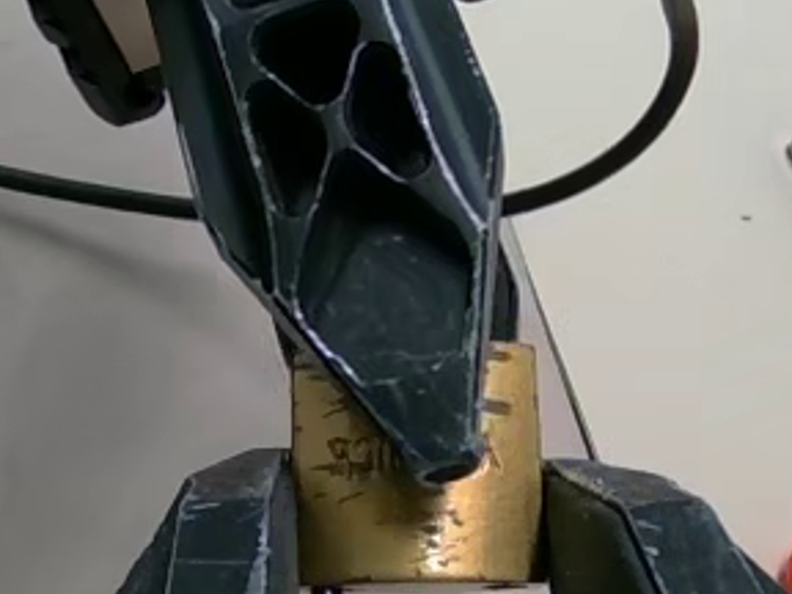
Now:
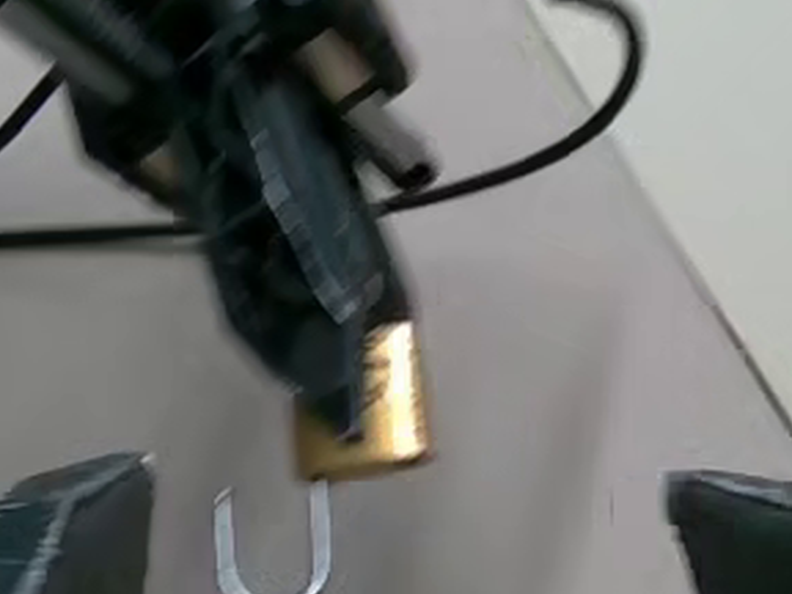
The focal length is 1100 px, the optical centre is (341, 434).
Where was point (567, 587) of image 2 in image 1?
out of view
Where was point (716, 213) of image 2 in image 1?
[578, 259]
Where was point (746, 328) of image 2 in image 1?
[587, 395]
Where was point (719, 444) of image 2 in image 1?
hidden
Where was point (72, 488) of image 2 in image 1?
on the gripper
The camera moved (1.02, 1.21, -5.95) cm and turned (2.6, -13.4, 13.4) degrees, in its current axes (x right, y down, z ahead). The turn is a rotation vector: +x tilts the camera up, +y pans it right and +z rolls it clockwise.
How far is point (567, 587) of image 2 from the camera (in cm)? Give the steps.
Same point in image 1: out of view, so can't triangulate
Estimated depth: about 29.4 cm
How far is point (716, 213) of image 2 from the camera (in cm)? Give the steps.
Same point in image 1: (578, 259)
Lens distortion: small
Without the rotation = (578, 259) rotated by (-2.6, 13.4, -13.4) degrees = (815, 213)
Disparity in x = 815 - 716 = 99 px
Pixels from centre = 815 - 341 = 474 px
Depth = (focal length * move right - pixels from centre * move ahead) / disparity = (1100 * 1.02 - 474 * (-5.95)) / 99 = (1122 - (-2820.3)) / 99 = 3942.3 / 99 = 39.8 cm
